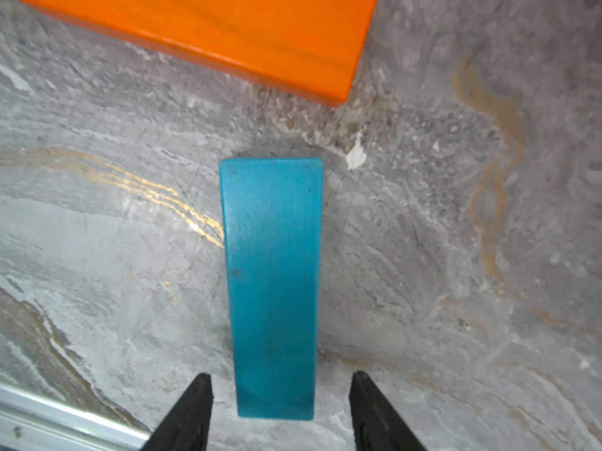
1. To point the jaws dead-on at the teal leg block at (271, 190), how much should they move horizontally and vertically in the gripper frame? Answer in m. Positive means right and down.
-0.004, -0.065
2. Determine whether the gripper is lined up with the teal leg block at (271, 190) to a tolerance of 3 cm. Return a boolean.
False
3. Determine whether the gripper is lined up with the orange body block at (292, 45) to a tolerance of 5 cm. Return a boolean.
False
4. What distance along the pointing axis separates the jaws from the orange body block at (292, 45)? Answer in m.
0.017
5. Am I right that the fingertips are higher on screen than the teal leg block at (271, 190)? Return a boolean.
False
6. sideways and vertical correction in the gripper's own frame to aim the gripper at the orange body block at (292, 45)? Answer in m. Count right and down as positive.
0.001, -0.098
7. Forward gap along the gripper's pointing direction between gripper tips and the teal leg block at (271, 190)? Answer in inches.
0.4
